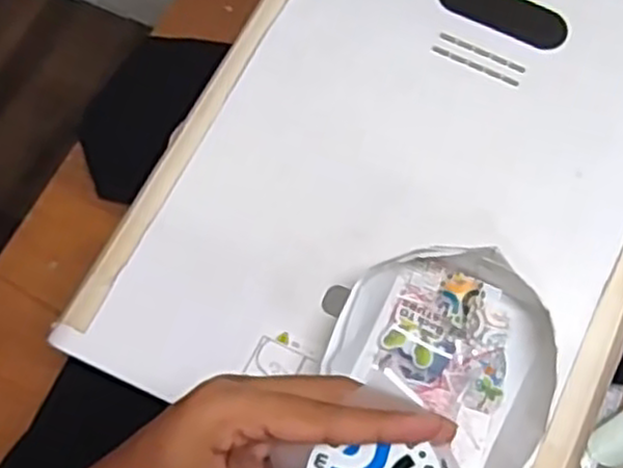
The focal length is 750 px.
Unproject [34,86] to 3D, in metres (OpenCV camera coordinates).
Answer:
(-0.616, -0.333, 1.811)

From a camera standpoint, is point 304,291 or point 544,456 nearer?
point 544,456

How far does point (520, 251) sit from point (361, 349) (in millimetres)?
154

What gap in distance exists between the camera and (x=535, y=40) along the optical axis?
2.114 ft

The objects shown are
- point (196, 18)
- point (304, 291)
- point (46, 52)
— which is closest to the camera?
point (304, 291)

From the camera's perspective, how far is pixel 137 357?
0.59 metres

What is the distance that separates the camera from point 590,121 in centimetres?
61.3

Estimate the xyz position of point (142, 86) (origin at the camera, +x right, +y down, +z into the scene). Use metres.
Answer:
(-0.179, -0.159, 0.848)

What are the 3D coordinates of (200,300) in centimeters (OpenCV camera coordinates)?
(-8.4, 5.1, 60.2)

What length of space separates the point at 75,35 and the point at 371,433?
1727 millimetres

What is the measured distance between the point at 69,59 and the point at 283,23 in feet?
4.28

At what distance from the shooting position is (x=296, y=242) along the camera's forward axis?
23.80 inches

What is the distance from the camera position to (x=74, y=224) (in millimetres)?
812

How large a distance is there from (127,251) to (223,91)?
0.16 metres

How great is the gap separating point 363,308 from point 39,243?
15.96 inches

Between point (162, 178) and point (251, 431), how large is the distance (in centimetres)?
36.3

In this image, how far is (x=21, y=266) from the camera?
79.1 centimetres

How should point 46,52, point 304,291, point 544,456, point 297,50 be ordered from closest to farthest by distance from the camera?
point 544,456 → point 304,291 → point 297,50 → point 46,52

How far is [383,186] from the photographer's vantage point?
2.017 feet

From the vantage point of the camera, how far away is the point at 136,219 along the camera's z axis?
62.8 cm

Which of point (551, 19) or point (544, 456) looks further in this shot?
point (551, 19)

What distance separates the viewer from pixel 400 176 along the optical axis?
61.7cm

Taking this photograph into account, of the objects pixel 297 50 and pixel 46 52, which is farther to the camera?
pixel 46 52
